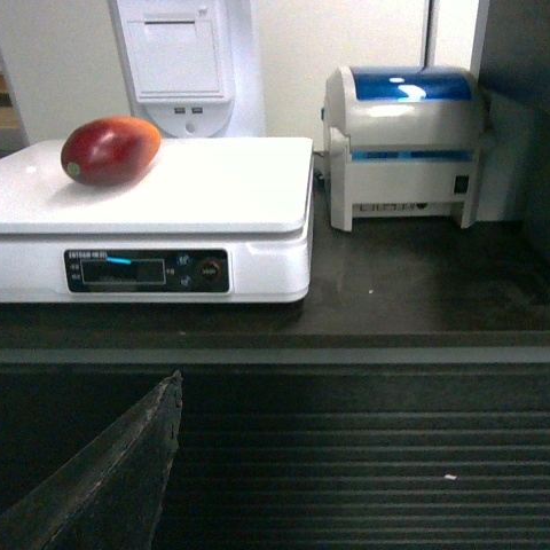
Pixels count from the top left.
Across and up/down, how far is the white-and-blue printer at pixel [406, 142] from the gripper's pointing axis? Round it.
right 0.07 m, then down 0.04 m
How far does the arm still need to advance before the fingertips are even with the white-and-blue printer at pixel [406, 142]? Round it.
0.42 m
